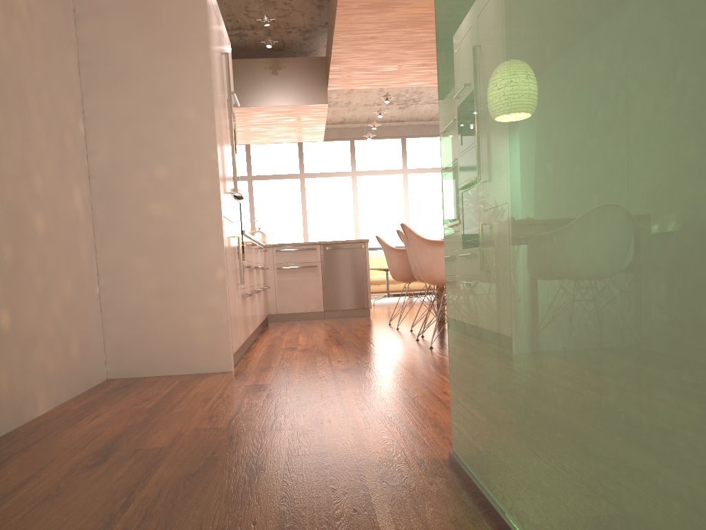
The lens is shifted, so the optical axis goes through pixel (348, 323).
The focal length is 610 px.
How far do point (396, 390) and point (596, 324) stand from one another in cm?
195

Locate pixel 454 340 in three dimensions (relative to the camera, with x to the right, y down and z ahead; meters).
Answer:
(0.28, 0.04, 1.62)

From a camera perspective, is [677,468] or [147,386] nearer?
[677,468]

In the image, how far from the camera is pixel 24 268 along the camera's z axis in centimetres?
256

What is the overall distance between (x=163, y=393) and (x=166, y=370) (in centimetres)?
58

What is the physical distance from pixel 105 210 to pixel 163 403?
4.34 feet

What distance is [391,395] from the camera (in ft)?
8.71

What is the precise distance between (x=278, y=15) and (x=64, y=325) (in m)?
5.15

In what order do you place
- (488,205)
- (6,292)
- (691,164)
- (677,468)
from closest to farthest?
(691,164) → (677,468) → (488,205) → (6,292)

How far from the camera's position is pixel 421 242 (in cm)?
411

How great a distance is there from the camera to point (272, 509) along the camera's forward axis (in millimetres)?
1433

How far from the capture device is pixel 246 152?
1182cm

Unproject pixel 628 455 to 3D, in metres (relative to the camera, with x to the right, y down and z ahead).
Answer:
(0.34, 0.16, 0.75)

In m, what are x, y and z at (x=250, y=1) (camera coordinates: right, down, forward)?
(-1.02, -3.37, 6.34)

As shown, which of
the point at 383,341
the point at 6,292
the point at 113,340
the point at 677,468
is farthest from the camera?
the point at 383,341

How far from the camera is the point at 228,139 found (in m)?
4.02

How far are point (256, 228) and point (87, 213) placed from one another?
8.73 metres

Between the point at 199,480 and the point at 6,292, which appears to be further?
the point at 6,292

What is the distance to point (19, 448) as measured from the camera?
2.10m

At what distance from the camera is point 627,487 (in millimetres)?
755

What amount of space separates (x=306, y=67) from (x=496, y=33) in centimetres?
693

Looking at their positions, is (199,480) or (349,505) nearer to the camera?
(349,505)

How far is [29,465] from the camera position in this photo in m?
1.89
